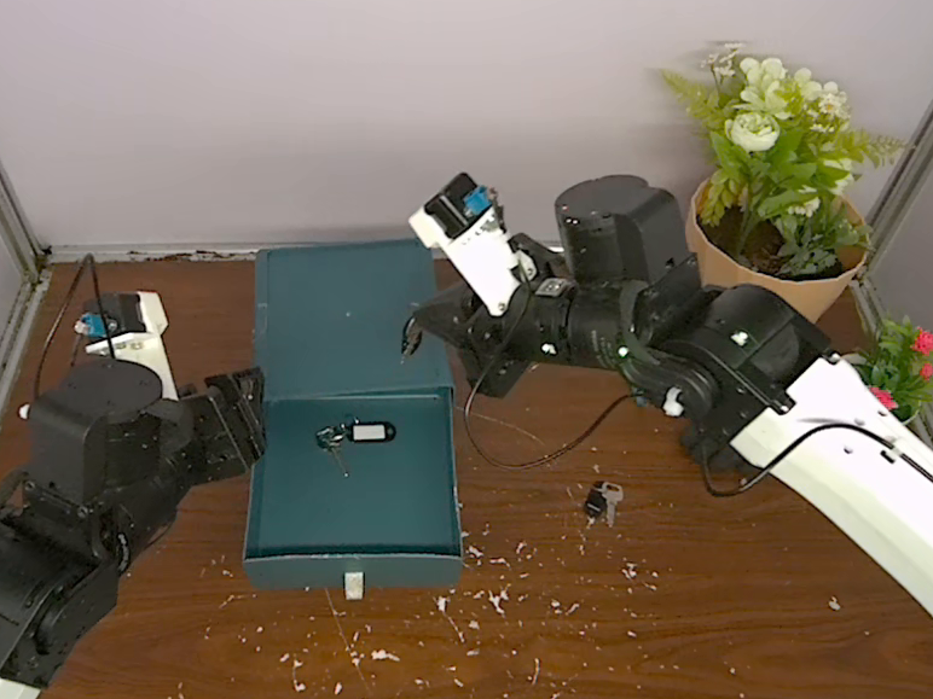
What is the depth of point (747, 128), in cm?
91.8
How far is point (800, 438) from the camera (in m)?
0.425
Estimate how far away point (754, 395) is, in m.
0.462
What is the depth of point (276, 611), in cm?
91.1
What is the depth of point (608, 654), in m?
0.877
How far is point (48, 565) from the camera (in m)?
0.462
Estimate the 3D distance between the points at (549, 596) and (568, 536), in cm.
7.6
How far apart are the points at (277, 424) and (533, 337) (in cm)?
36.0
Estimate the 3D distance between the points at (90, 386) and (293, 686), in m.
0.494
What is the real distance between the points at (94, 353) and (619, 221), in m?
0.345
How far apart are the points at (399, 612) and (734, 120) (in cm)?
63.0
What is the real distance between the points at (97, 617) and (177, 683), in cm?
42.9
